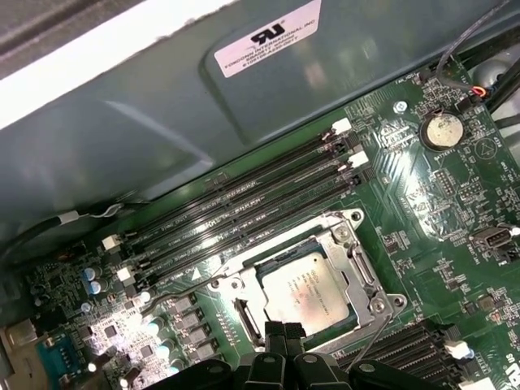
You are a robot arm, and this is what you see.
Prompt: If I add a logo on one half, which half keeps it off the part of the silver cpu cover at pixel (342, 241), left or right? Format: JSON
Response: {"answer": "left"}

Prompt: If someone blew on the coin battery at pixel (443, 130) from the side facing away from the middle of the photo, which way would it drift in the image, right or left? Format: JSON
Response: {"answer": "left"}

